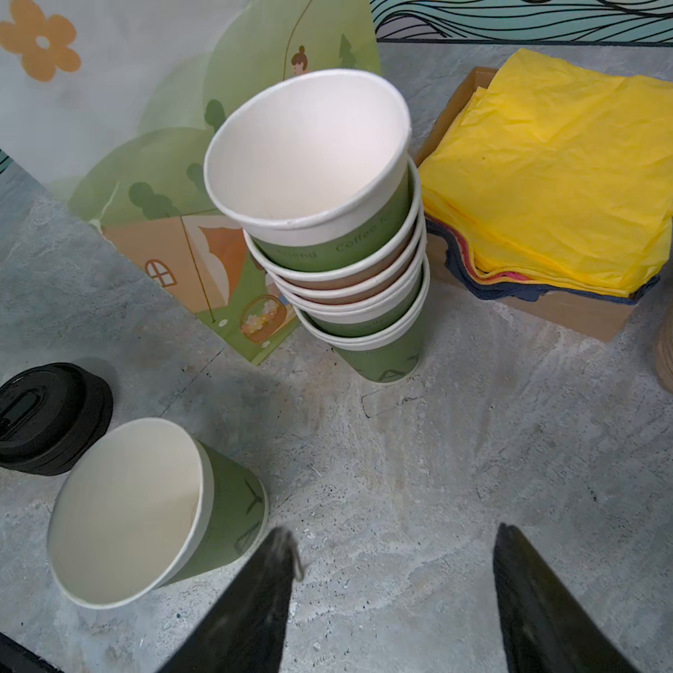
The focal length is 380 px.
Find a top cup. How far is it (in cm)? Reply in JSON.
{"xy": [307, 176], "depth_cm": 19.7}
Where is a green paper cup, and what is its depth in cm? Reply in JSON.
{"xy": [382, 356], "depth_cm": 25.2}
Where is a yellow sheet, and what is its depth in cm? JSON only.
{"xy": [557, 169], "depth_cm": 33.7}
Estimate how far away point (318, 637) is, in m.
0.257
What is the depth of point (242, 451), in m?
0.320
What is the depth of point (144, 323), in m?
0.392
